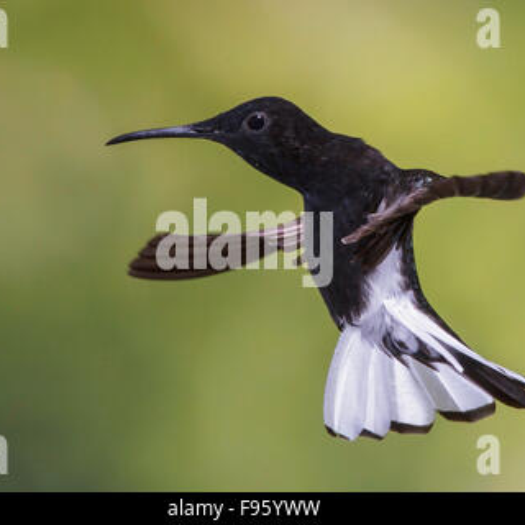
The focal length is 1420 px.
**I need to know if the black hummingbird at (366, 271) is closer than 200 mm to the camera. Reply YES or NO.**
NO

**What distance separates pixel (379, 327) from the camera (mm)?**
320

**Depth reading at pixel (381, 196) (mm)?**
294

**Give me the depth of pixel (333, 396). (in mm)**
324

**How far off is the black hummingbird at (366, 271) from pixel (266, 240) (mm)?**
23

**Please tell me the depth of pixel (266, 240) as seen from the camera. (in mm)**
295

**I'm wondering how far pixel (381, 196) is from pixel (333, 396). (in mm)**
54

